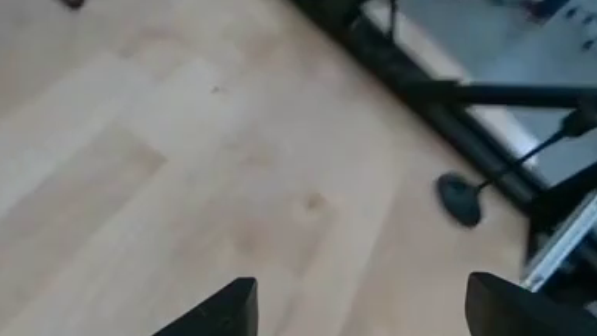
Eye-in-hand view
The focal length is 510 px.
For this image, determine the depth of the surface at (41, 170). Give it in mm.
333mm
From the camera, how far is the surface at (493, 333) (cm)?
9.1cm
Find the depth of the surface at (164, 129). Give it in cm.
40.2cm
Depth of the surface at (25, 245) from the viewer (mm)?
303mm
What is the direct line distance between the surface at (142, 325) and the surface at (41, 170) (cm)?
12.1cm
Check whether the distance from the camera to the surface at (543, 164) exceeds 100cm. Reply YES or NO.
NO
